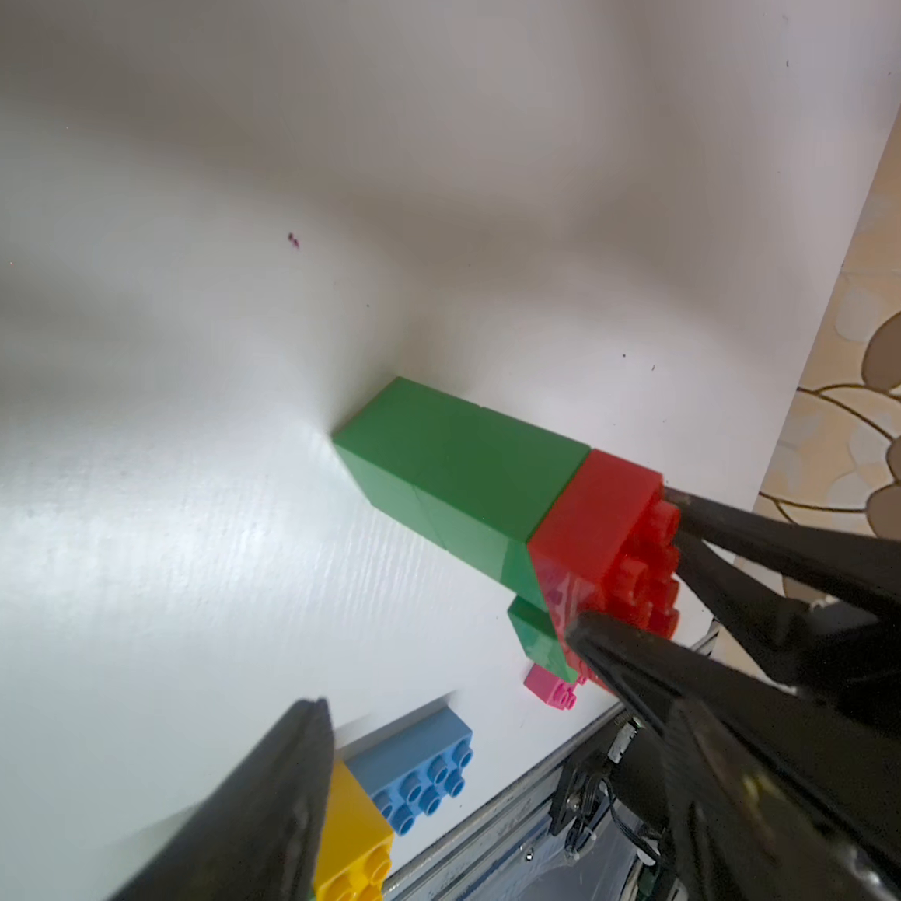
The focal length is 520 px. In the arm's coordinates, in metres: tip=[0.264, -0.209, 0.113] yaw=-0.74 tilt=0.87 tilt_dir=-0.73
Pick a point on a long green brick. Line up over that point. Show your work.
Long green brick: at (483, 465)
Spot straight below the gripper: (249, 521)
Gap right in the picture: about 0.045 m
Gap up in the picture: about 0.016 m
Picture right, in the arm's axes = (cos(yaw), sin(yaw)) = (cos(-0.74), sin(-0.74)) = (0.738, -0.674)
Picture up, in the arm's axes = (-sin(yaw), cos(yaw)) = (0.674, 0.738)
Move = gap right * picture right + gap up * picture up = 0.045 * (0.738, -0.674) + 0.016 * (0.674, 0.738) = (0.044, -0.019) m
New position = tip + move = (0.264, -0.209) + (0.044, -0.019) = (0.308, -0.228) m
Distance to move = sqrt(0.044^2 + (-0.019)^2) = 0.048 m
Lined up already (within 0.02 m)? 0.048 >= 0.02, so no
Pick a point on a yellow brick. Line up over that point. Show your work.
Yellow brick: at (354, 834)
Spot straight below the gripper: (249, 521)
Gap right in the picture: about 0.000 m
Gap up in the picture: about -0.115 m
Picture right, in the arm's axes = (cos(yaw), sin(yaw)) = (cos(-0.74), sin(-0.74)) = (0.738, -0.674)
Picture up, in the arm's axes = (-sin(yaw), cos(yaw)) = (0.674, 0.738)
Move = gap right * picture right + gap up * picture up = 0.000 * (0.738, -0.674) + (-0.115) * (0.674, 0.738) = (-0.078, -0.085) m
New position = tip + move = (0.264, -0.209) + (-0.078, -0.085) = (0.186, -0.294) m
Distance to move = sqrt((-0.078)^2 + (-0.085)^2) = 0.115 m
Lined up already (within 0.02 m)? 0.115 >= 0.02, so no
